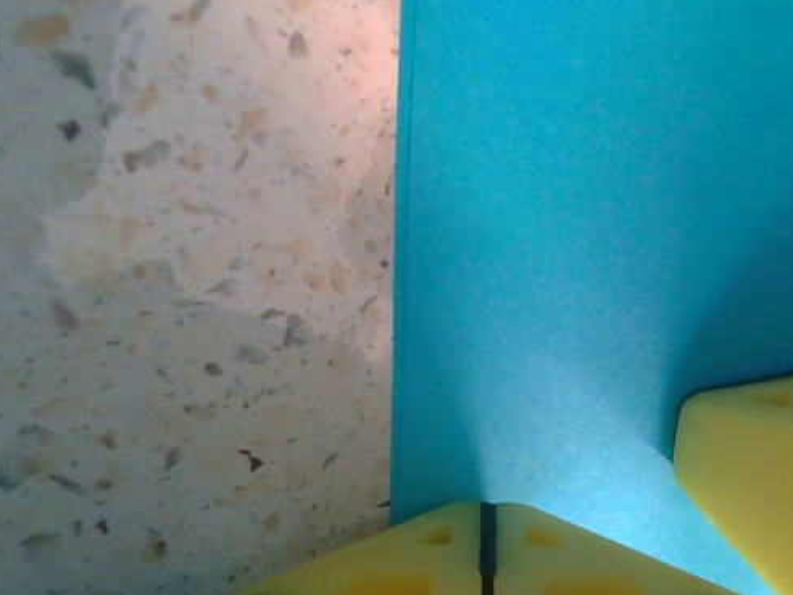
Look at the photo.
the paper @ (642, 208) sideways correction = 0.02 metres to the right
axial distance tip to the paper @ (642, 208) = 0.02 metres
Image-frame vertical shift to point the fingers at the paper @ (642, 208) = up
